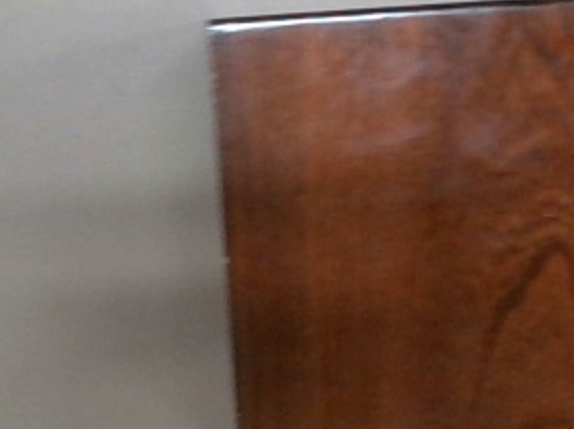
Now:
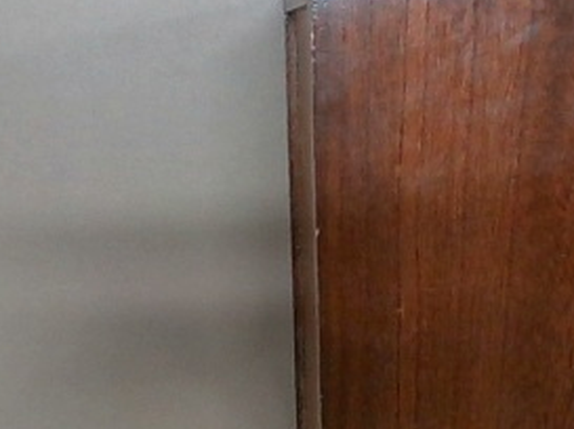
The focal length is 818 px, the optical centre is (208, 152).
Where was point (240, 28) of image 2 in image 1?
[176, 49]
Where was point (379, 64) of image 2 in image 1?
[278, 100]
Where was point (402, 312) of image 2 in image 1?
[309, 333]
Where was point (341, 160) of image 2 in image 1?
[245, 192]
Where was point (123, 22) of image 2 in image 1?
[62, 46]
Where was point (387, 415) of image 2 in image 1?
out of view
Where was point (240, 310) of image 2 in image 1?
[186, 320]
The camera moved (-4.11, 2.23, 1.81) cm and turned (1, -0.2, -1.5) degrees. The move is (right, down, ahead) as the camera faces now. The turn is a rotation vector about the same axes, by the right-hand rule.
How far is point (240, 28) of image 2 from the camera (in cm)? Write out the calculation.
Same point in image 1: (176, 49)
Lens distortion: small
Without the rotation = (176, 49) rotated by (-1, 0.2, 1.5) degrees = (181, 63)
Shift in x = 181 - 240 = -59 px
Pixels from centre = 181 - 208 = -27 px
Depth = (focal length * move right - pixels from centre * move ahead) / shift = (818 * (-4.11) - (-27) * 1.81) / (-59) = (-3361.98 - (-48.87)) / (-59) = -3313.11 / (-59) = 56.2 cm
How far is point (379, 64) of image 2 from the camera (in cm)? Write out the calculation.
Same point in image 1: (278, 100)
Lens distortion: small
Without the rotation = (278, 100) rotated by (-1, 0.2, 1.5) degrees = (282, 116)
Shift in x = 282 - 379 = -97 px
Pixels from centre = 282 - 208 = 74 px
Depth = (focal length * move right - pixels from centre * move ahead) / shift = (818 * (-4.11) - 74 * 1.81) / (-97) = (-3361.98 - 133.94) / (-97) = -3495.92 / (-97) = 36.0 cm
